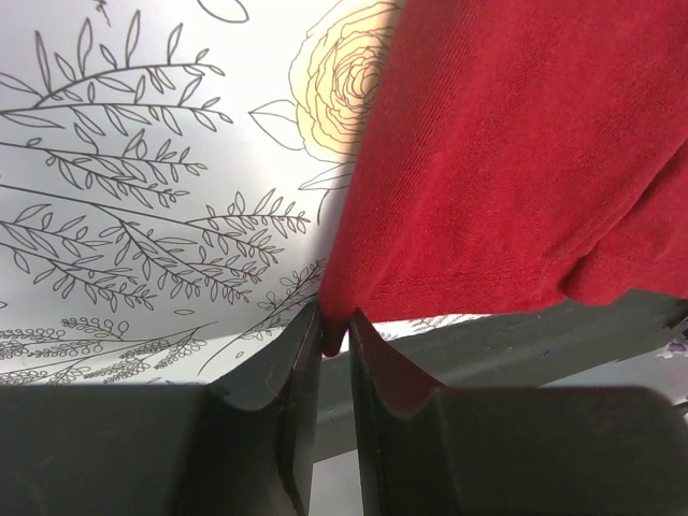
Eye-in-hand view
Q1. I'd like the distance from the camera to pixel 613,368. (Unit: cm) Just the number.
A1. 36.9

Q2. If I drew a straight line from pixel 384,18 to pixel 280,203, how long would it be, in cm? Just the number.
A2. 5.0

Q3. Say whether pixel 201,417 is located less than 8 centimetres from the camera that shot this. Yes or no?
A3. yes

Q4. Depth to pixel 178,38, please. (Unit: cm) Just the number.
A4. 7.6

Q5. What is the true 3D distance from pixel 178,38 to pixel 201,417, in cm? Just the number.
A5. 7.0

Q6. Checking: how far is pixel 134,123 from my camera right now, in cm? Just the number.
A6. 8.4

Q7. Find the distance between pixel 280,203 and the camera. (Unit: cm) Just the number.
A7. 11.2

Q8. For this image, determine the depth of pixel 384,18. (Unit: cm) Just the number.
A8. 8.7

